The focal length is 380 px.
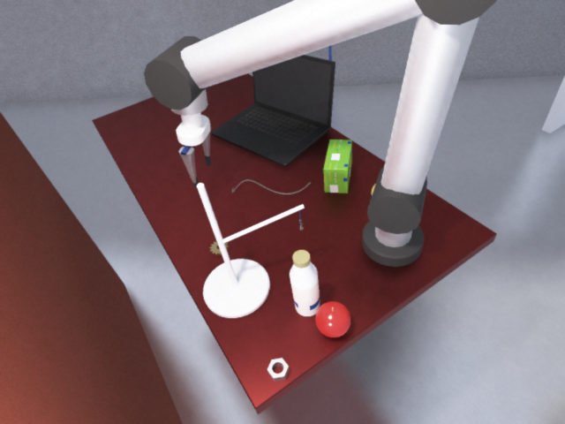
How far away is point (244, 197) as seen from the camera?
1010mm

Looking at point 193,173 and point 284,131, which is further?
point 284,131

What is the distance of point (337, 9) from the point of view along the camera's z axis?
507 millimetres

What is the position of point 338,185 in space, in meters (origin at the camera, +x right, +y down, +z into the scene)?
(0.143, -0.066, 0.961)

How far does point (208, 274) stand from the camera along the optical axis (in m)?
0.84

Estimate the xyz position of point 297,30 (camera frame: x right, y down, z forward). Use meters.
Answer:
(0.022, -0.262, 0.546)

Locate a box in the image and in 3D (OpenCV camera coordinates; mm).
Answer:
[338,166], at (138, -112, 931)

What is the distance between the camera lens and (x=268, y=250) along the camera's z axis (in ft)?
2.85

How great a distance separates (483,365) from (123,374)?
1.31 meters

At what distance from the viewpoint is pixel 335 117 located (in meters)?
2.85

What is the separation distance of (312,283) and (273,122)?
70.6cm

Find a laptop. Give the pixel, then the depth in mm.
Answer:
(284, 109), 1260 mm

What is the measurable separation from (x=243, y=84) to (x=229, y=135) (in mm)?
372

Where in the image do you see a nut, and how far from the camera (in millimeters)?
[278, 375], 649 millimeters

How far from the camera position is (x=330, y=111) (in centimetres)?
114.0

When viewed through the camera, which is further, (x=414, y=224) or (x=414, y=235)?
(x=414, y=235)

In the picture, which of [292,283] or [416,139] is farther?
[292,283]

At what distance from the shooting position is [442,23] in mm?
457

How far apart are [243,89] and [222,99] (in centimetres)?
9.6

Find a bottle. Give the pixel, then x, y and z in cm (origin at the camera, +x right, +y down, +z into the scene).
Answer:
(305, 283), at (4.0, 12.6, 66.3)

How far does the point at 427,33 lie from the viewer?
490mm
